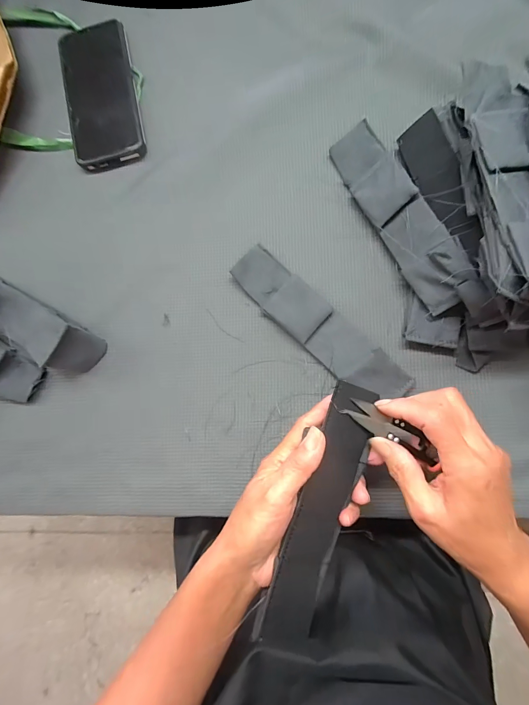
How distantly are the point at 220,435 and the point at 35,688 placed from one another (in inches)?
62.20

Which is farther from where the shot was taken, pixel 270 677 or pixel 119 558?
pixel 119 558

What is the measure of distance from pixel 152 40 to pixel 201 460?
0.479 meters

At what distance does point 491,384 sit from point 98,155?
474mm

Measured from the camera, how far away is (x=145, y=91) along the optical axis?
37.5 centimetres

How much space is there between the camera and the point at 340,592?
284 mm

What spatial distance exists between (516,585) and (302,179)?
381 mm

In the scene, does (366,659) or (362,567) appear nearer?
(366,659)

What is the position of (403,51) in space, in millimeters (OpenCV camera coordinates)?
(144, -313, 342)

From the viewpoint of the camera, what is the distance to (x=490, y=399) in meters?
0.317

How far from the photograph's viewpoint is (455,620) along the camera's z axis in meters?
0.315

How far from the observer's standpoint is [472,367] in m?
0.305

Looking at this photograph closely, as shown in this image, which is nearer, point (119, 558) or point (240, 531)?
point (240, 531)

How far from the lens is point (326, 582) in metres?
0.296

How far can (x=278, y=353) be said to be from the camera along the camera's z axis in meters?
0.327

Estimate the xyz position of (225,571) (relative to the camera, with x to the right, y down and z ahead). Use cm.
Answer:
(-2.6, 14.8, 22.2)

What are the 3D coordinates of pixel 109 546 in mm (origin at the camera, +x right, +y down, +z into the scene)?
(-548, 686, 1163)

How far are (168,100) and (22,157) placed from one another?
0.579 ft

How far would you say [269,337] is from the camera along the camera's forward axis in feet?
1.080

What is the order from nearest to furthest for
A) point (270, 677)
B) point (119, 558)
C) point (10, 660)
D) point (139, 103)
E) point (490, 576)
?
point (490, 576) → point (270, 677) → point (139, 103) → point (119, 558) → point (10, 660)

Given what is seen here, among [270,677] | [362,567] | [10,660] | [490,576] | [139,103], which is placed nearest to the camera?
[490,576]

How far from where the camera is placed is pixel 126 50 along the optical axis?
36.9cm

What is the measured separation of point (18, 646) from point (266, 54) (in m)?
2.023
